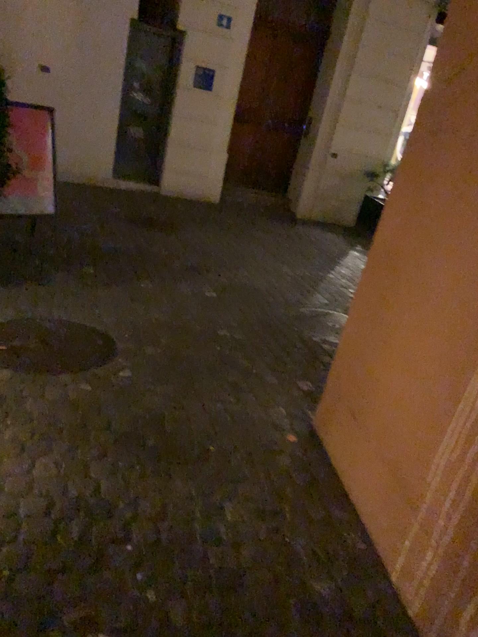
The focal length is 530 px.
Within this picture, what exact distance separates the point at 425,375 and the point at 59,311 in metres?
2.31

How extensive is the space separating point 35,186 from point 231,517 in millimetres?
3162

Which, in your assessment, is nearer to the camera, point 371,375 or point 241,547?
point 241,547

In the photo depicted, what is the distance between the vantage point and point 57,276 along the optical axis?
3.87 metres

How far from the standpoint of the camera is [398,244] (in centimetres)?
202

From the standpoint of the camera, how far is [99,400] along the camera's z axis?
240cm

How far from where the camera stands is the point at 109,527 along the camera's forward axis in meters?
1.74

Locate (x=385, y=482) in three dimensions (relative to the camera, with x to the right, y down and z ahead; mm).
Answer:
(524, 607, 1880)

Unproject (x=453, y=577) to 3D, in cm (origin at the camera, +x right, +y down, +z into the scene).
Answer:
(61, 75, 149)

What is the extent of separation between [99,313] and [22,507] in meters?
1.75

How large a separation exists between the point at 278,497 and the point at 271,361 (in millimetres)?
1226

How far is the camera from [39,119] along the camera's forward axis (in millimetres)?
3459

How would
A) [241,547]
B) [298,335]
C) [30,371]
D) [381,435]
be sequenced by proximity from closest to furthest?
[241,547] → [381,435] → [30,371] → [298,335]

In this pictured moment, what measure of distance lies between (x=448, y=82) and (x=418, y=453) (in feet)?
4.19

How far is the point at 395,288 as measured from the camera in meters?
2.01

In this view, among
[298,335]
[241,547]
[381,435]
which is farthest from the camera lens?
[298,335]

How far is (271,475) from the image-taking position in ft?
7.11

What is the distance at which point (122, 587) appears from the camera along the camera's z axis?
155 cm

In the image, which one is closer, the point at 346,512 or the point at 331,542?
the point at 331,542

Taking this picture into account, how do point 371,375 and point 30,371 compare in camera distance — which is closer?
point 371,375

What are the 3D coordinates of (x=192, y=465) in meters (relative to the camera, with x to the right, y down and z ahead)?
(-0.19, 0.62, 2.12)

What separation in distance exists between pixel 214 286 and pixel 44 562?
2.98 m

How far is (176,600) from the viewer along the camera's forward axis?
61.1 inches
